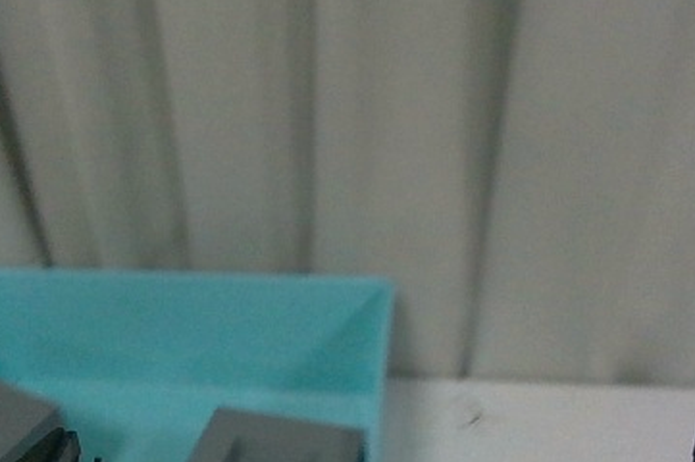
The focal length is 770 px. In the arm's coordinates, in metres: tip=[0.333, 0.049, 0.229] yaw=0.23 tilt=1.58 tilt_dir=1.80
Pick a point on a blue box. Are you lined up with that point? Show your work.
Blue box: pixel (322, 339)
Spot straight below the gripper: below the image
Offset right in the image ~ -0.005 m
Offset up in the image ~ 0.367 m
Image right, in the arm's axes = (cos(yaw), sin(yaw)) = (cos(0.23), sin(0.23)) = (0.974, 0.228)
Image up, in the arm's axes = (-sin(yaw), cos(yaw)) = (-0.228, 0.974)
Move = offset right * image right + offset up * image up = -0.005 * (0.974, 0.228) + 0.367 * (-0.228, 0.974) = (-0.089, 0.356) m
New position = tip + move = (0.333, 0.049) + (-0.089, 0.356) = (0.244, 0.405) m
Length of the move = sqrt((-0.089)**2 + 0.356**2) = 0.367 m
Lined up (within 0.02 m)? 0.367 >= 0.02, so no
